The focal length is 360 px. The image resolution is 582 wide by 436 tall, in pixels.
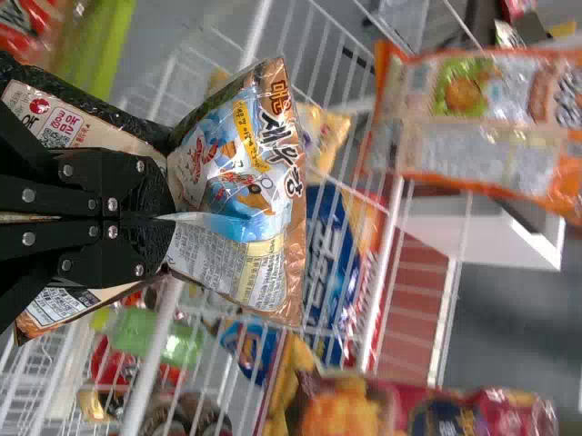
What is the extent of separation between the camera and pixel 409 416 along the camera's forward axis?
0.970 feet

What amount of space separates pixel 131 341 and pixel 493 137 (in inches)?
19.45

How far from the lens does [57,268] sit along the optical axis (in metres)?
0.11

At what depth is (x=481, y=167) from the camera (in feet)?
1.11

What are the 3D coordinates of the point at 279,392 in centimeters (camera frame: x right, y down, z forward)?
(-1.5, 17.0, 34.2)

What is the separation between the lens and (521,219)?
126.8cm

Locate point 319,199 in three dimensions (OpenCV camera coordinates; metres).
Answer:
(0.031, -0.021, 0.457)

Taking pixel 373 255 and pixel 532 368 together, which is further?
pixel 532 368

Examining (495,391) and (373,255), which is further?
(373,255)

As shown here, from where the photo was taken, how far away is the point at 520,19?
111.0 centimetres

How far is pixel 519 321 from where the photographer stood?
3.06 m

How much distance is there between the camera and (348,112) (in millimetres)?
592

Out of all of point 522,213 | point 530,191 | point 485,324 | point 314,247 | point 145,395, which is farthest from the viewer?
point 485,324

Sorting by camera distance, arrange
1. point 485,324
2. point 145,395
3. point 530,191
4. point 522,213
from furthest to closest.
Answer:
point 485,324 → point 522,213 → point 530,191 → point 145,395

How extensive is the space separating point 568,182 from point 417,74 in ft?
0.57

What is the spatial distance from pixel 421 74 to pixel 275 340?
0.34 m

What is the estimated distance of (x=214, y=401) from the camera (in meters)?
0.51

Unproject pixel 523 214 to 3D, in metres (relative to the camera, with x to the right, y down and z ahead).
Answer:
(0.800, -0.004, 1.246)

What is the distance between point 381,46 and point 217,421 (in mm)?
534

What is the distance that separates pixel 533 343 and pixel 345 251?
3.65m

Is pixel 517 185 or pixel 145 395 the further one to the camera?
pixel 517 185

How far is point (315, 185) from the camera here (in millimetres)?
470

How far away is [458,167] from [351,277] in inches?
6.94
